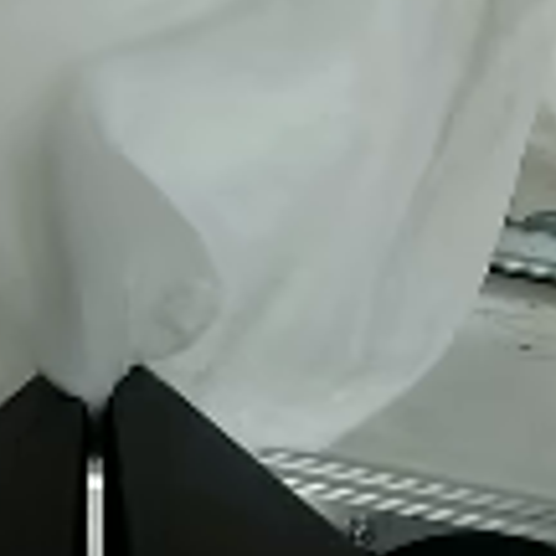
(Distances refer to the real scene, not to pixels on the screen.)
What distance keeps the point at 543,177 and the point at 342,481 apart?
0.143m

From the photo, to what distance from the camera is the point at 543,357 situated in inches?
15.95

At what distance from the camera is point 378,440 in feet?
1.364

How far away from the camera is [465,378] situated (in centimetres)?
40.8

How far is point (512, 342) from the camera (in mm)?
402

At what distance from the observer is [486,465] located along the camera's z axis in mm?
422

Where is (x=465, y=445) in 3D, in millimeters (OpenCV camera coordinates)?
(63, 57, 418)

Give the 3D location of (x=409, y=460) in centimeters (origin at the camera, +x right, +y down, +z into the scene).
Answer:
(4.4, 6.3, 42.0)

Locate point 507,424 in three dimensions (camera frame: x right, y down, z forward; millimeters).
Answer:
(76, 49, 415)

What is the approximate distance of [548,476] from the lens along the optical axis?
1.392ft

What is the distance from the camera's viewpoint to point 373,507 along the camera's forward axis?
0.424 m

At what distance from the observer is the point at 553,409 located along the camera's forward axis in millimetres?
414

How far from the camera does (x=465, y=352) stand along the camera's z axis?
404 millimetres
